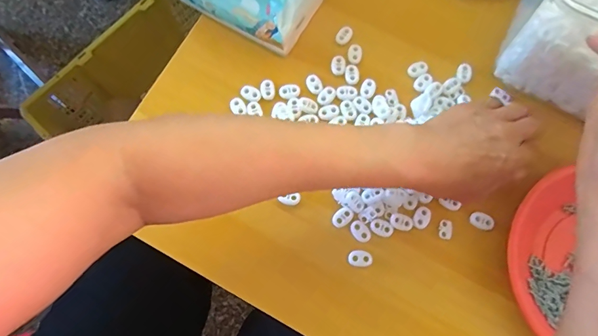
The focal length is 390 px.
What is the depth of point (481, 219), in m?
0.377
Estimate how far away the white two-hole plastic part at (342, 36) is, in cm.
43.1
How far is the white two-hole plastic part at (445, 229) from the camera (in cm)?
37.9
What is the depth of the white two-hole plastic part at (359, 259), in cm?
36.9
